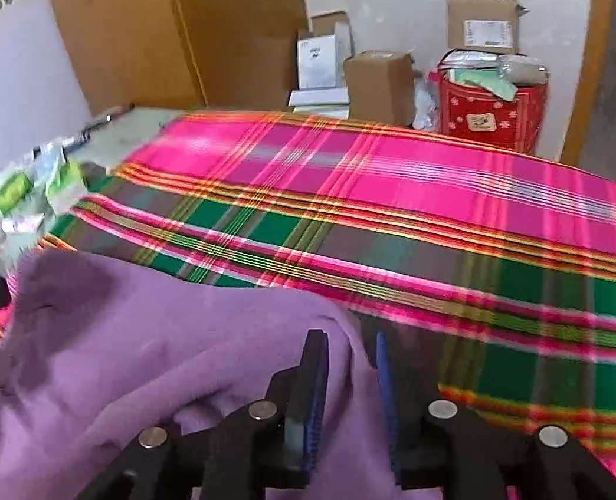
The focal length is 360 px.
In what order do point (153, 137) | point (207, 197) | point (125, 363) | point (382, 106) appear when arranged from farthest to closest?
point (382, 106), point (153, 137), point (207, 197), point (125, 363)

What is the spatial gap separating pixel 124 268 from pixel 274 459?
0.277m

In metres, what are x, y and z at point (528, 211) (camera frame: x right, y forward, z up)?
(0.193, 0.277, 0.034)

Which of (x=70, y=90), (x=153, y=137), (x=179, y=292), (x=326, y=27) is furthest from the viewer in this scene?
(x=70, y=90)

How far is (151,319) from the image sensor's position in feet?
0.844

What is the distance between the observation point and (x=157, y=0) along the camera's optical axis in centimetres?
71.0

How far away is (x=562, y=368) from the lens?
183 millimetres

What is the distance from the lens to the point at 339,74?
1.100 m

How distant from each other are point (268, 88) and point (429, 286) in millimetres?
1069

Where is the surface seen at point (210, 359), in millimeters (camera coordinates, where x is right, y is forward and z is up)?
(-57, 195, -62)

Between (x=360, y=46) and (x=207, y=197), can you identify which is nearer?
(x=207, y=197)

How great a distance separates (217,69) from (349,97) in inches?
15.77

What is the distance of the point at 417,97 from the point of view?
1.030 m

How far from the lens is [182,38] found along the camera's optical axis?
780mm

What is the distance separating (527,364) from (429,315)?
7.6 centimetres

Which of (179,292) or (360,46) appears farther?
(360,46)

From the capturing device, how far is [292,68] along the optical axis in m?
1.195

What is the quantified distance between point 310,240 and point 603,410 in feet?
0.839

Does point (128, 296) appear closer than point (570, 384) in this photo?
No

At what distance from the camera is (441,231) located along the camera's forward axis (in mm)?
281

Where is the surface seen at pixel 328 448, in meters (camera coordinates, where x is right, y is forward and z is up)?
(0.008, 0.167, -0.102)

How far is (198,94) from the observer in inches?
35.72

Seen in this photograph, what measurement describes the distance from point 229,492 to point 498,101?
94.0cm
